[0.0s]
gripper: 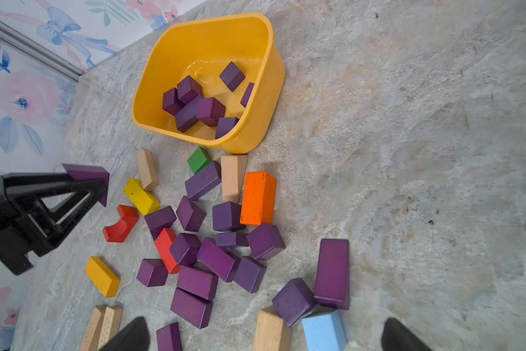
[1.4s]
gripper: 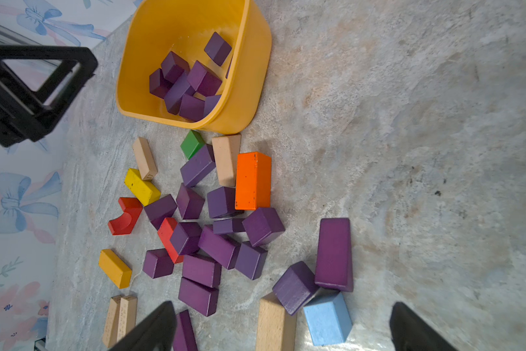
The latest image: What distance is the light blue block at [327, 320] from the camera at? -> From where the picture was taken, the light blue block at [327, 320] is about 20.1 cm away.
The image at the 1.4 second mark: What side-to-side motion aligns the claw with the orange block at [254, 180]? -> The left/right gap between the gripper fingers and the orange block at [254, 180] measures 4.1 cm left.
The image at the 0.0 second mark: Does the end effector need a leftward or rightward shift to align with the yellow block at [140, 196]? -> The lateral correction needed for the yellow block at [140, 196] is to the left.
